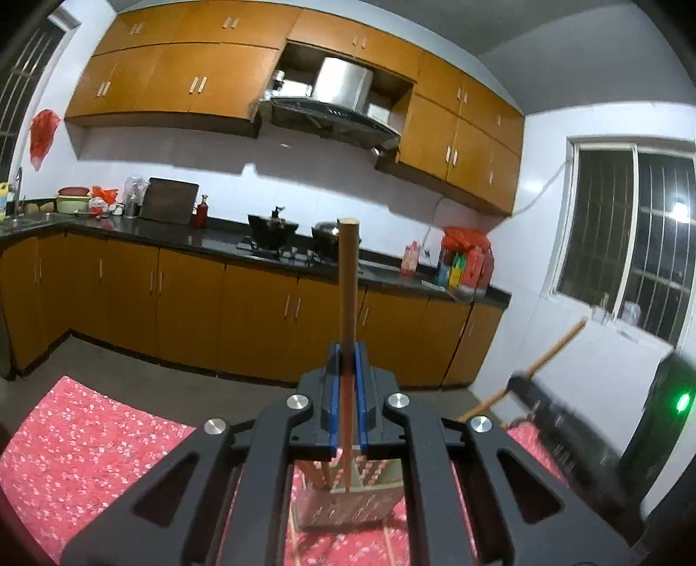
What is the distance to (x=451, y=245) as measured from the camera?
2021 millimetres

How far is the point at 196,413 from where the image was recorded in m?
1.06

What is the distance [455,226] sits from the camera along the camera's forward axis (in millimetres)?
2146

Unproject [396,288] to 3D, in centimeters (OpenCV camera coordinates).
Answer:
(28.5, 2.6, 150.7)

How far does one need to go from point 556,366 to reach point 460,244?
118.0 centimetres

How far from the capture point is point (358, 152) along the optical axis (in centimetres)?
179.0

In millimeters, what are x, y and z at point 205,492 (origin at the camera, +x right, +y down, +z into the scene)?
(-30, 45, 38)

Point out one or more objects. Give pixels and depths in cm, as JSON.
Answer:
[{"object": "perforated holder", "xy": [348, 501], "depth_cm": 23.0}]

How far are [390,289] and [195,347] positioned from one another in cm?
115.7

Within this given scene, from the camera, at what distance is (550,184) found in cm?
147.2

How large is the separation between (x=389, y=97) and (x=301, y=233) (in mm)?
1274

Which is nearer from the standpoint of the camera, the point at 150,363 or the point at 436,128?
the point at 150,363

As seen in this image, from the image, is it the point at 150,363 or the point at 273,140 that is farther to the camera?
the point at 273,140

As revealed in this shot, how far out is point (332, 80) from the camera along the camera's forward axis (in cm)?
131.5

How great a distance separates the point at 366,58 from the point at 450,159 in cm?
90.1

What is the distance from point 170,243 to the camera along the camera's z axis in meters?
1.12

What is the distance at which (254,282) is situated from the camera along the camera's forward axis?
128.9 cm

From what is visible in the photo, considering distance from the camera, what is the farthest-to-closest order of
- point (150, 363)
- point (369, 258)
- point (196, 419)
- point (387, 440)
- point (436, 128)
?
1. point (369, 258)
2. point (436, 128)
3. point (150, 363)
4. point (196, 419)
5. point (387, 440)
